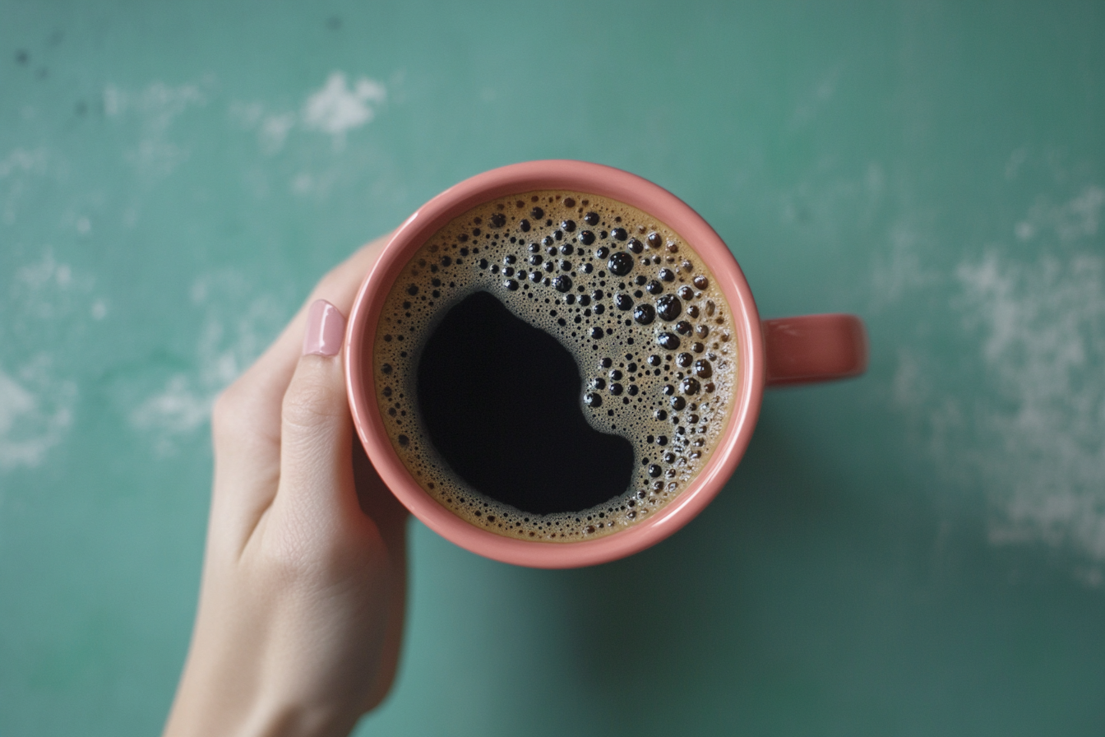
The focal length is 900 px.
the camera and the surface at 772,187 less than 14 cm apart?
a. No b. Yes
a. No
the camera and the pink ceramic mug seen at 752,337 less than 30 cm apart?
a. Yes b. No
a. Yes
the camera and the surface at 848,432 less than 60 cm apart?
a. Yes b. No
a. Yes
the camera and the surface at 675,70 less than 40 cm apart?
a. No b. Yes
b. Yes
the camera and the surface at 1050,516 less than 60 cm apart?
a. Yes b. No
a. Yes
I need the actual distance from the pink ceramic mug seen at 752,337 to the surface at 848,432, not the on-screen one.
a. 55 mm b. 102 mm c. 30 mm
b. 102 mm
